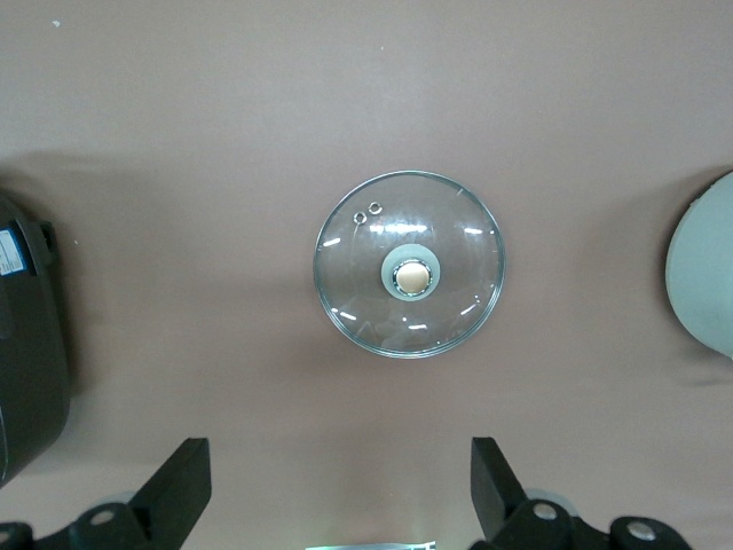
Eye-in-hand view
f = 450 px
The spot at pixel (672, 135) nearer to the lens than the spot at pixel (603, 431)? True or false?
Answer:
true
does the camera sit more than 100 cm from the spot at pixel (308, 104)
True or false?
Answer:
false
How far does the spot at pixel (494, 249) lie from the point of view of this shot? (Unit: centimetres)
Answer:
around 55.5 cm
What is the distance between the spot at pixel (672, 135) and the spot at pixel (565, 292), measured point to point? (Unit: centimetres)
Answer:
around 22.3 cm
